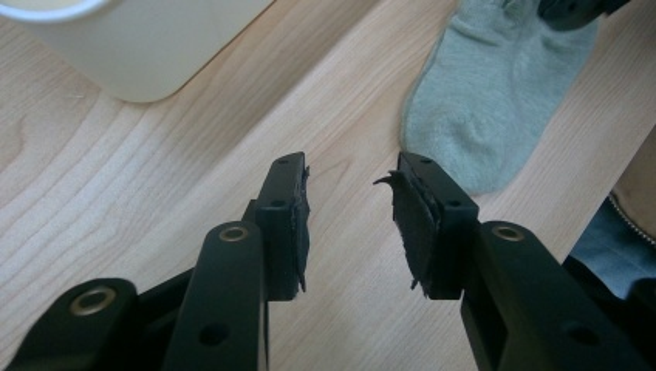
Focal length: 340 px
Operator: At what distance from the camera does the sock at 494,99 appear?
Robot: 17.1 cm
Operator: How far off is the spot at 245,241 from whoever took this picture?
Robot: 7.2 cm
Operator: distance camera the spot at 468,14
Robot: 20.1 cm
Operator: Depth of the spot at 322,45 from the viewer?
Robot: 18.9 cm
